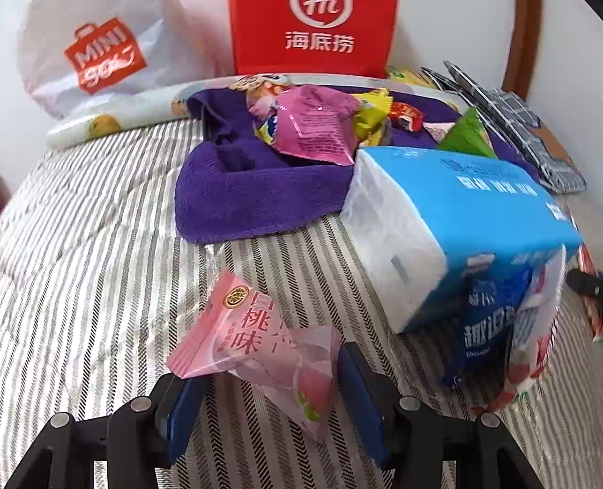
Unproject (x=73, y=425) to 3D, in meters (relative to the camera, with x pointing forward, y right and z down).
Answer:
(0.048, -0.062, 0.049)

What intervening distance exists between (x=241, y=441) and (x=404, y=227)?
111 mm

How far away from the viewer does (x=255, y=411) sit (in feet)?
0.329

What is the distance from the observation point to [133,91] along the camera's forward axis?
27.6 cm

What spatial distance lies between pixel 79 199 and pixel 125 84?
0.570 feet

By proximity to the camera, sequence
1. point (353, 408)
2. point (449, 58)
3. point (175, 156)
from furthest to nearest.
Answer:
1. point (449, 58)
2. point (175, 156)
3. point (353, 408)

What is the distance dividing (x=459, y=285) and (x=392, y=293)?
3.5cm

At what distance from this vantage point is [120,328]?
0.389 ft

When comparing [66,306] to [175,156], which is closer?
[66,306]

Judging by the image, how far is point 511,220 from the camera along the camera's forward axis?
0.115 meters

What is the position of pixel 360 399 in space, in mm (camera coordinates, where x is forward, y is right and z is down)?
(79, 19, 47)

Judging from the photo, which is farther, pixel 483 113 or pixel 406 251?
pixel 483 113

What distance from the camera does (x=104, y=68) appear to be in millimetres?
238

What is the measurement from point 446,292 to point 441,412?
0.056 metres

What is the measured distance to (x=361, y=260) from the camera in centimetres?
16.4

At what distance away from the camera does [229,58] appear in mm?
402

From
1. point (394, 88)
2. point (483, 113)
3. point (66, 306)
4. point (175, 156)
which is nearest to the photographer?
point (66, 306)

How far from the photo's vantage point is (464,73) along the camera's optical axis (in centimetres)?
37.5

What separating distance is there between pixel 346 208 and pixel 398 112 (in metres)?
0.201

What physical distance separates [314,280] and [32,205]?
278 mm

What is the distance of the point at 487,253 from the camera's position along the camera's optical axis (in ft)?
0.325

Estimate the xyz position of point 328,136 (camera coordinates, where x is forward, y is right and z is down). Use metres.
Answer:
(0.179, 0.019, -0.071)
